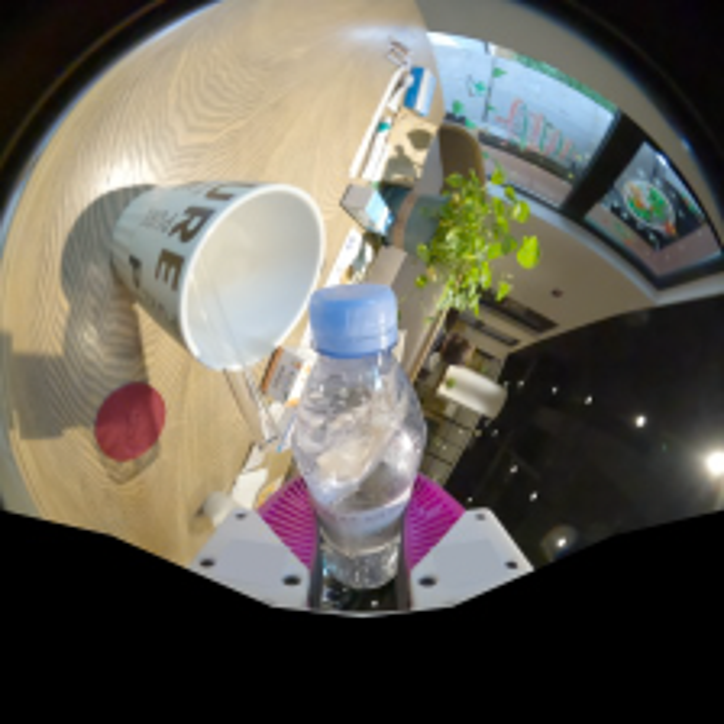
The front-to-back separation from the surface at (143, 324) back to the surface at (586, 470) is 194.6 centimeters.
When the surface at (463, 463) and the surface at (176, 269) are compared by distance to the camera, the closer is the surface at (176, 269).
From where the picture was taken, the surface at (153, 366) is about 20.3 centimeters away.
The photo places the surface at (244, 441) at a depth of 42.1 centimeters.
